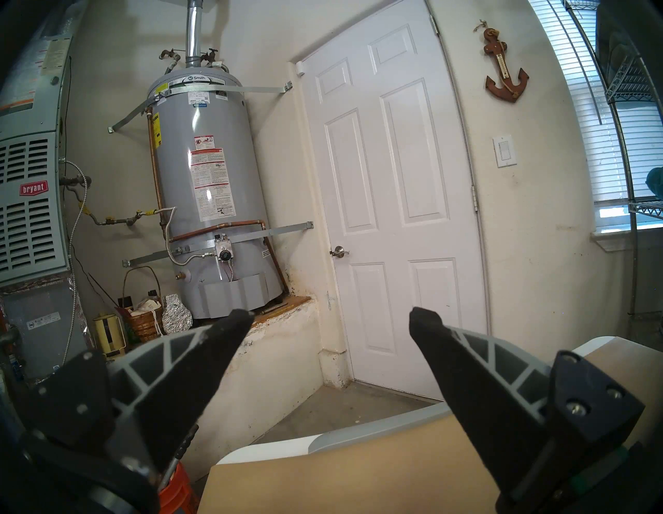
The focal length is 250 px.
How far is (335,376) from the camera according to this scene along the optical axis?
1587 mm

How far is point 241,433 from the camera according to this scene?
1.171 metres

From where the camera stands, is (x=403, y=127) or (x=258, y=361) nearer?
(x=403, y=127)

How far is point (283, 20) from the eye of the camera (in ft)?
4.479

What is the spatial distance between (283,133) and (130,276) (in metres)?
1.254

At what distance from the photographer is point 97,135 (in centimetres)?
127.5

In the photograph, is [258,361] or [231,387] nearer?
[231,387]

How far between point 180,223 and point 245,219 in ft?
1.147

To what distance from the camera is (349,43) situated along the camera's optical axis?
117.3cm

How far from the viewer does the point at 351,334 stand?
60.80 inches

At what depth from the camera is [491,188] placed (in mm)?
910

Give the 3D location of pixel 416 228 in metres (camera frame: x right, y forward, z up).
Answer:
(0.403, 1.168, 0.129)

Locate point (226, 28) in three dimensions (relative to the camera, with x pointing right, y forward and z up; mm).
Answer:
(-851, 1728, 1872)

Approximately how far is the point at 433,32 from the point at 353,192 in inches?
32.32

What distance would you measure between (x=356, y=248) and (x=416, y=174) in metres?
0.498

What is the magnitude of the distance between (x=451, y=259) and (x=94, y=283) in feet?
6.047

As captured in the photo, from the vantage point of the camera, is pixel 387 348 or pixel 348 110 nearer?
pixel 348 110

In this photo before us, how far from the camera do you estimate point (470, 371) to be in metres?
0.073

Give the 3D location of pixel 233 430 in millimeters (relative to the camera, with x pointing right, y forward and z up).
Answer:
(-476, 1137, -864)

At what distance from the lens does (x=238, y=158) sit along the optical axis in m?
1.426

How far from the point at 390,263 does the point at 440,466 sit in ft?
3.625
